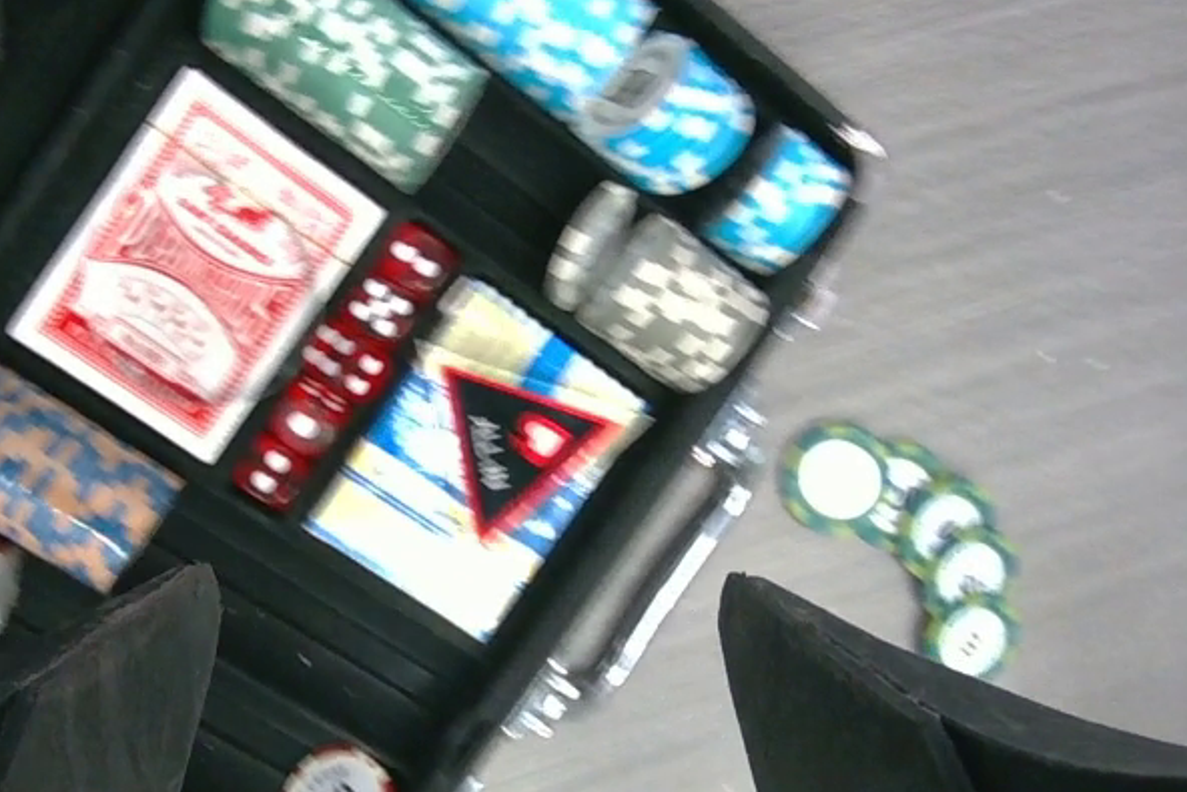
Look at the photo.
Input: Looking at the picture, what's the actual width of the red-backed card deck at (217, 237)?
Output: 6.7 cm
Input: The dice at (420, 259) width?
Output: 2.0 cm
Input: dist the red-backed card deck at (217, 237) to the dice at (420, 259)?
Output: 5.7 cm
